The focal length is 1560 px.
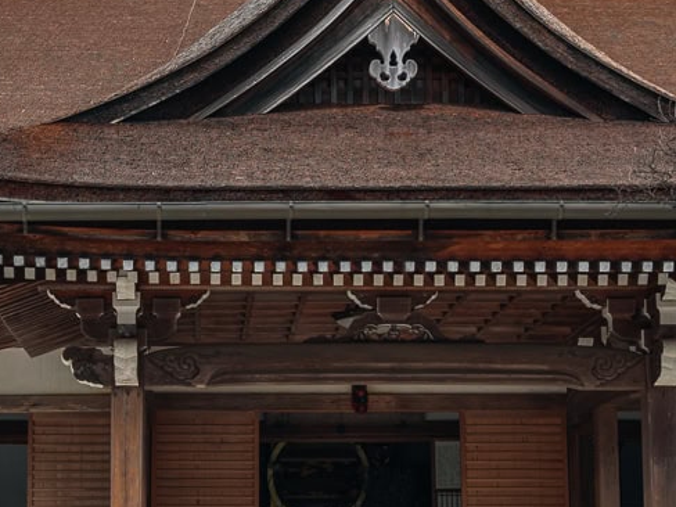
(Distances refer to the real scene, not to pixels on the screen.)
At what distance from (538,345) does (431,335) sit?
86 cm

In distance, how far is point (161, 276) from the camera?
32.4ft

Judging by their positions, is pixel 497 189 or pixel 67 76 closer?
pixel 497 189

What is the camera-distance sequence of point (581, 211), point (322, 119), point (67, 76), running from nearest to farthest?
point (581, 211), point (322, 119), point (67, 76)

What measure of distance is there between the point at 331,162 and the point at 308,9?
1.40m

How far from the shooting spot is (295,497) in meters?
17.0

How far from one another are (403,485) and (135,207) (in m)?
8.97

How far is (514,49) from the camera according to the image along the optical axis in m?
11.4

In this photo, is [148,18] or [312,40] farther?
[148,18]

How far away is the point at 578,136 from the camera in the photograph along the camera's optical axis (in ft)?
36.1

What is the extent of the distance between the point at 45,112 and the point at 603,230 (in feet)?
20.2

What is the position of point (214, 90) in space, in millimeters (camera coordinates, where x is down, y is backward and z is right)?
(-1162, -11223, -889)

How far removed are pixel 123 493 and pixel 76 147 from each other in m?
2.35

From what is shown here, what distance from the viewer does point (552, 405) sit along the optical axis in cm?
1296

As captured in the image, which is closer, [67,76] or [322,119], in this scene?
[322,119]

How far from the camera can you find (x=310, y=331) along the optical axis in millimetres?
12273

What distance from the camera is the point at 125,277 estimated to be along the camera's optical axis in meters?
9.85

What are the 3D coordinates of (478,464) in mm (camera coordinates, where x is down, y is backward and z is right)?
(1735, -12868, 1151)

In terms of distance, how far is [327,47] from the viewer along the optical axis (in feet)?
37.3

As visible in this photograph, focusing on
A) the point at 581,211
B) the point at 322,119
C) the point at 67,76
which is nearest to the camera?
the point at 581,211

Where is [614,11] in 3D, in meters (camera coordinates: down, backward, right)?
(-2.57, -17.22, 2.93)

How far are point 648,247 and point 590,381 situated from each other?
1.53 meters

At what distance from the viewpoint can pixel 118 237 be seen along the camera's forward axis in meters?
9.63
